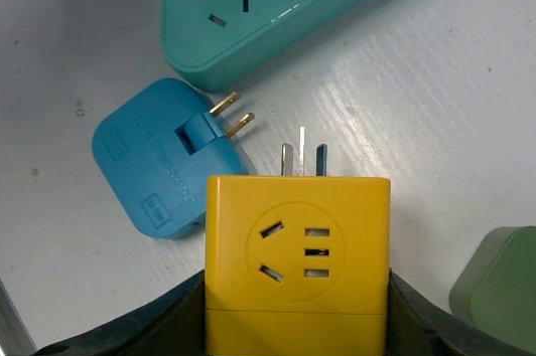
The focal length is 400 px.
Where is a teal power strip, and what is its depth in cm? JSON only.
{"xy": [219, 34], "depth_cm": 16.2}
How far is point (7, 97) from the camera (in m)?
0.207
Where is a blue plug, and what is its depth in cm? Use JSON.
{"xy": [158, 148], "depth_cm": 17.9}
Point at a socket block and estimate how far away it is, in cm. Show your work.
Location: (297, 247)
Opposite edges: (205, 266), (386, 270)
Apparent size = √((386 − 205)² + (270 − 266)²) = 181 px
Physical size ≈ 5.7 cm
Depth = focal length × physical size / apparent size = 400 × 5.7 / 181 = 12.6 cm
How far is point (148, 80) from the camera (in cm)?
19.7
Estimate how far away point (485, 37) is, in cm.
17.8
